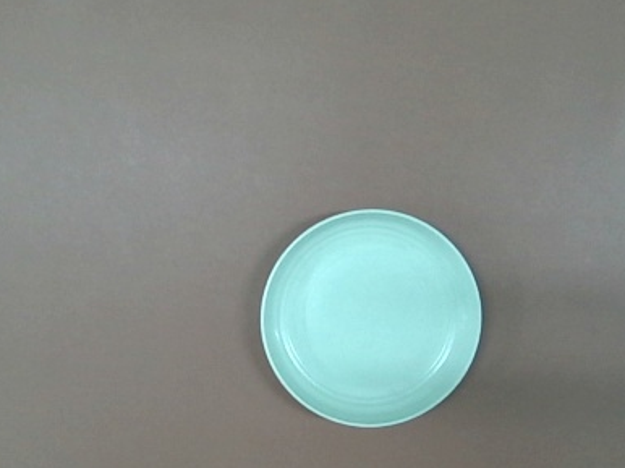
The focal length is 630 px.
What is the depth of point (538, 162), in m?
0.574
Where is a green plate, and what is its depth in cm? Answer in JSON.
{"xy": [373, 318], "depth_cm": 58.8}
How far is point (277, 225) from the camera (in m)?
0.583
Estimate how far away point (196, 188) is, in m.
0.578
